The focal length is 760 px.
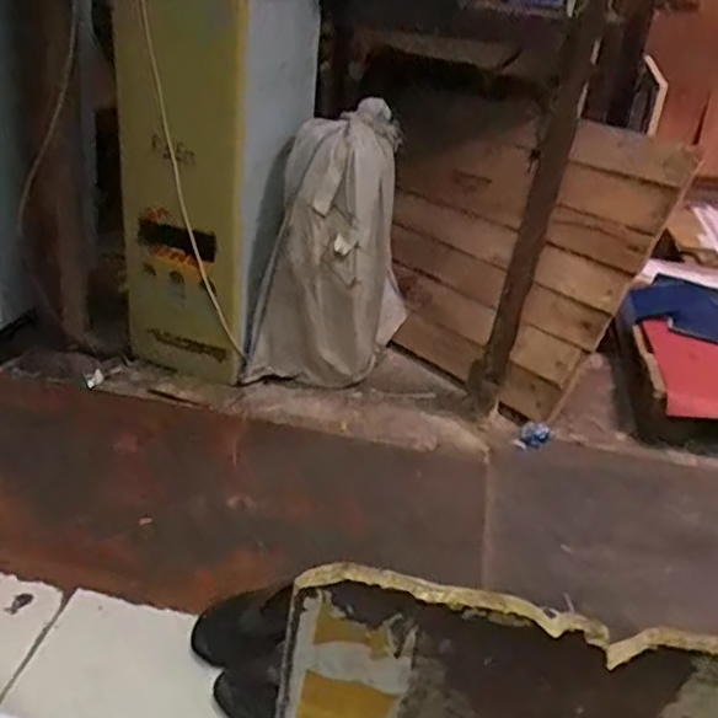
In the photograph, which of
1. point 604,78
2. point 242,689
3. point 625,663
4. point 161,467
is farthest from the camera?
point 604,78

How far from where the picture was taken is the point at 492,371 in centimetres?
155.7

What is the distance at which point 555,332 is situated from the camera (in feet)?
5.39

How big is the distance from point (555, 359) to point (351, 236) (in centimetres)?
52.7

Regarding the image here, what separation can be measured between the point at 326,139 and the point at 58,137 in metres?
0.48

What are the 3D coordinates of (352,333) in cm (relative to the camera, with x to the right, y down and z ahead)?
(-1.4, -5.3, 158.2)

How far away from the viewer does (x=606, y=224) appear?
5.284 feet

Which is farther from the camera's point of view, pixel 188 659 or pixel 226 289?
pixel 226 289

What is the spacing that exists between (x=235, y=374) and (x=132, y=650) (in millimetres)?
741

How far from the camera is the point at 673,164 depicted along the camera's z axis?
1583mm

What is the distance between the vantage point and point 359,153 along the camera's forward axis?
1.43 metres

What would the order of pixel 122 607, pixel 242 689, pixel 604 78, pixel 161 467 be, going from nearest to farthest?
pixel 242 689, pixel 122 607, pixel 161 467, pixel 604 78

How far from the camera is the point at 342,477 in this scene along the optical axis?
1369 mm

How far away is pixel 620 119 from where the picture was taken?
2.21m

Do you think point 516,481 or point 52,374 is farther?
point 52,374

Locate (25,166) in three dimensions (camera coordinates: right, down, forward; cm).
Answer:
(-59.6, -34.4, 134.9)

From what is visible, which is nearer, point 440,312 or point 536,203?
point 536,203

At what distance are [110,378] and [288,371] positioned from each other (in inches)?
15.22

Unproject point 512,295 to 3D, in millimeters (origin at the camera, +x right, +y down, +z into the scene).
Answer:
(305, -126, 1506)

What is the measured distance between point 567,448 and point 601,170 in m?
0.60

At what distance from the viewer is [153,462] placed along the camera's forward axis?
1.37 m

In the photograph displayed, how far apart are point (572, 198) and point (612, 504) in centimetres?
64.8

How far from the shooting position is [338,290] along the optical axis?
1515mm
